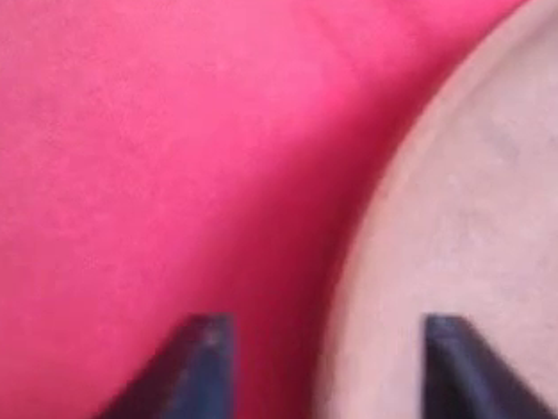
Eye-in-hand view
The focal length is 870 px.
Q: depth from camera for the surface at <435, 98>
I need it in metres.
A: 0.136
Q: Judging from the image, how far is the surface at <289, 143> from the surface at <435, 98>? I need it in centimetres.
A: 2.4
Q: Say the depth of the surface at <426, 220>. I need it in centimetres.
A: 13.6
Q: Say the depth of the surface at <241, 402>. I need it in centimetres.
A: 13.9
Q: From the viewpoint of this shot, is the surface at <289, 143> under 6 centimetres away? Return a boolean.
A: false
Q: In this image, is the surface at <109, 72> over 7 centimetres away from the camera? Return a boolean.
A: true
